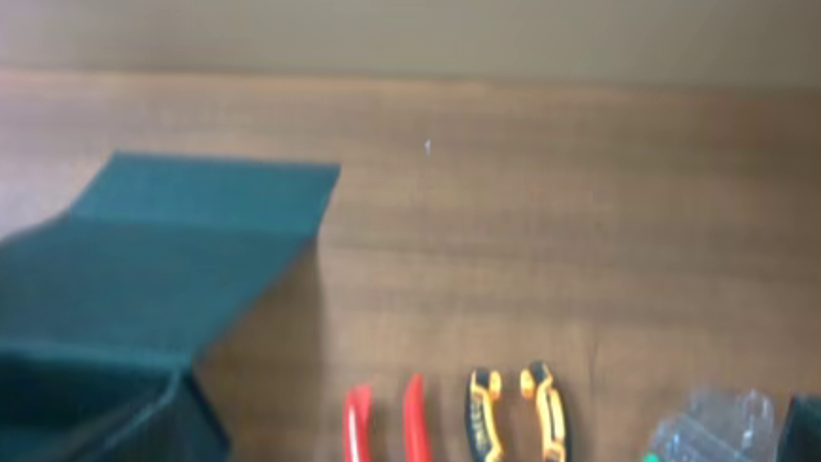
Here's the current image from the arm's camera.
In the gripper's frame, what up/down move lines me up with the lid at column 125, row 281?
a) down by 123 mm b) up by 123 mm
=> a) down by 123 mm
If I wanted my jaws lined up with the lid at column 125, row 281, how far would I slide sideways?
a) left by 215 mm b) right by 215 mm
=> a) left by 215 mm
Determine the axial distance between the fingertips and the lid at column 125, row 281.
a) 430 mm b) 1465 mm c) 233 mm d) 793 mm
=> c) 233 mm
